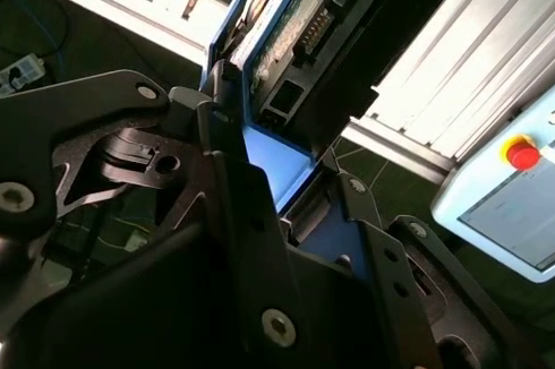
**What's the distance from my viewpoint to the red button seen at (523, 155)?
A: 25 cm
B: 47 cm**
B: 47 cm

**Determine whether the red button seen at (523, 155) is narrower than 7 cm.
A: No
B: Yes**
B: Yes

